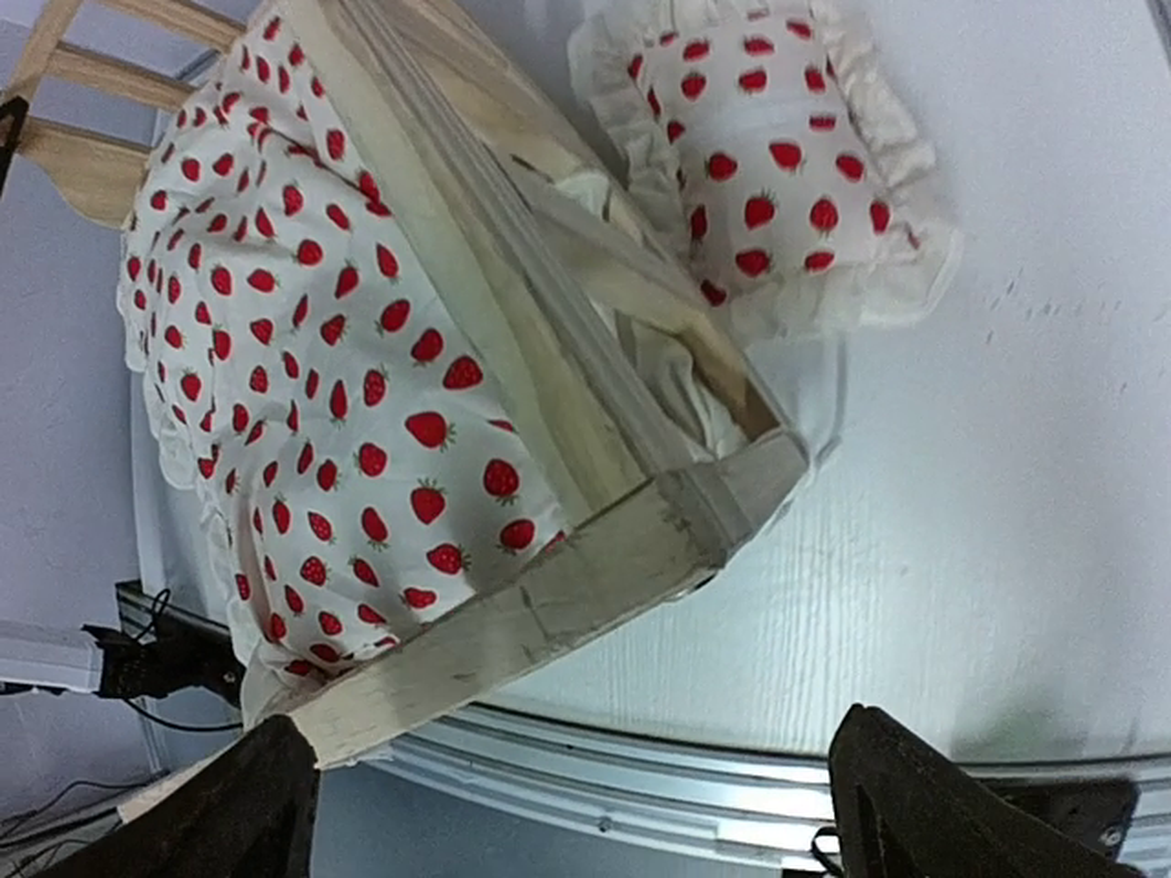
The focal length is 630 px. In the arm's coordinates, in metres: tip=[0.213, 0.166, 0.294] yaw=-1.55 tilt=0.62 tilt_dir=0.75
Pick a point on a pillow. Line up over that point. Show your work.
Pillow: at (778, 160)
Going straight down, the gripper lands at: (788, 518)
Gap right in the picture ≈ 0.011 m
Gap up in the picture ≈ 0.198 m
Picture right, in the arm's axes = (cos(yaw), sin(yaw)) = (cos(-1.55), sin(-1.55)) = (0.021, -1.000)
Picture up, in the arm's axes = (-sin(yaw), cos(yaw)) = (1.000, 0.021)
Move = gap right · picture right + gap up · picture up = 0.011 · (0.021, -1.000) + 0.198 · (1.000, 0.021) = (0.198, -0.007) m
New position = tip + move = (0.213, 0.166) + (0.198, -0.007) = (0.411, 0.159) m
Distance to move = √(0.198² + (-0.007)²) = 0.198 m
Lined up to begin with (within 0.02 m)? 0.198 ≥ 0.02, so no
